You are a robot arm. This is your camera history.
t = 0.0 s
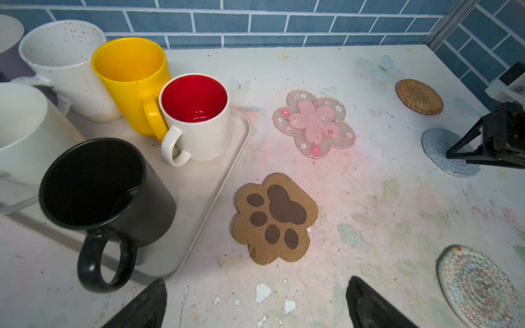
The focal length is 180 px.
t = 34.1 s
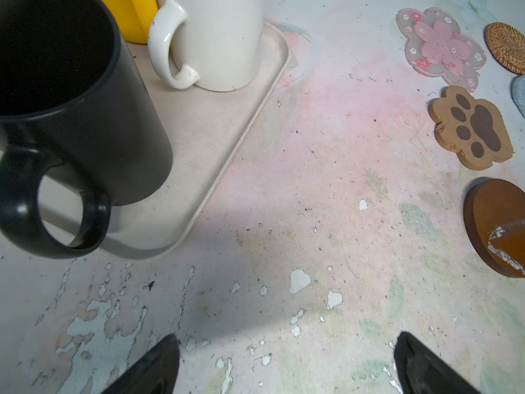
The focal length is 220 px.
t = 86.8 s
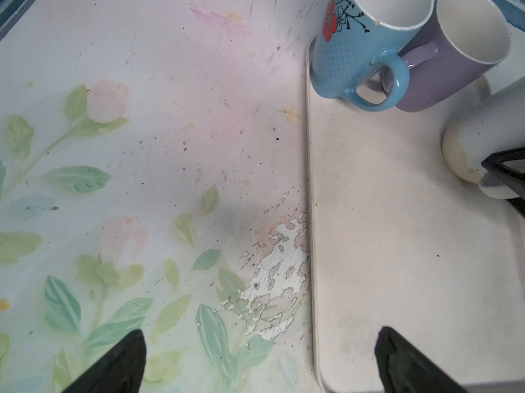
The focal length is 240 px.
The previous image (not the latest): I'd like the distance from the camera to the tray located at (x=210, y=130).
20.8 cm.
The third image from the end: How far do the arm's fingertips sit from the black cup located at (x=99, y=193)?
21.3 cm.
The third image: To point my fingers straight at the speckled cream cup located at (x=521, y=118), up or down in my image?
Up.
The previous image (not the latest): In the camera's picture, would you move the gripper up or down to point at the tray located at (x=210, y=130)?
Up.
